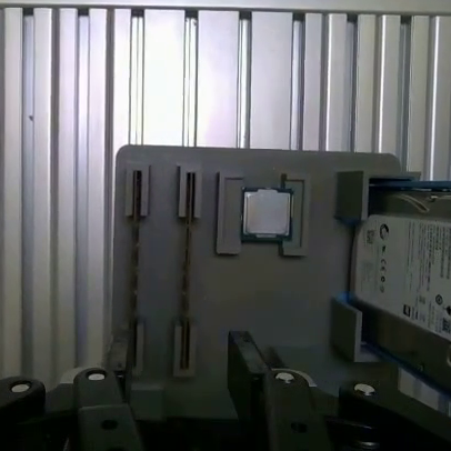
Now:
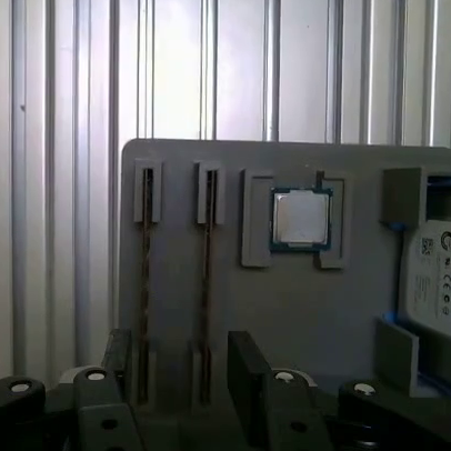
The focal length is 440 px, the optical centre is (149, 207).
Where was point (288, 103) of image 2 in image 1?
[257, 116]
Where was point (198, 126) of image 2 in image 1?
[181, 133]
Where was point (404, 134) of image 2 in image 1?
[357, 142]
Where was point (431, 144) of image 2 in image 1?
[379, 151]
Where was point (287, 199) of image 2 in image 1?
[255, 197]
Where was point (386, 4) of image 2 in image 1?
[341, 32]
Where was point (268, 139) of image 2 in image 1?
[240, 145]
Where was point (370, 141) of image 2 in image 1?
[328, 147]
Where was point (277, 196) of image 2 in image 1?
[246, 194]
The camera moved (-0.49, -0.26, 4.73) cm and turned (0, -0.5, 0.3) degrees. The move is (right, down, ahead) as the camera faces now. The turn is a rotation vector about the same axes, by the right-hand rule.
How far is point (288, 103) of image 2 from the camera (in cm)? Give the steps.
Same point in image 1: (257, 116)
Lens distortion: small
Without the rotation = (257, 116) rotated by (0, 0.5, -0.3) degrees = (261, 115)
Parallax in x = 261 − 288 = -27 px
Pixels from centre = 261 − 149 = 112 px
Depth = (focal length × move right − pixels from centre × move ahead) ÷ parallax = (440 × (-0.49) − 112 × 4.73) ÷ (-27) = (-215.6 − 529.76) ÷ (-27) = -745.36 ÷ (-27) = 27.6 cm
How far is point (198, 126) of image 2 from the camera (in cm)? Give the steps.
Same point in image 1: (181, 133)
Lens distortion: small
Without the rotation = (181, 133) rotated by (0, 0.5, -0.3) degrees = (184, 133)
Parallax in x = 184 − 198 = -14 px
Pixels from centre = 184 − 149 = 35 px
Depth = (focal length × move right − pixels from centre × move ahead) ÷ parallax = (440 × (-0.49) − 35 × 4.73) ÷ (-14) = (-215.6 − 165.55) ÷ (-14) = -381.15 ÷ (-14) = 27.2 cm
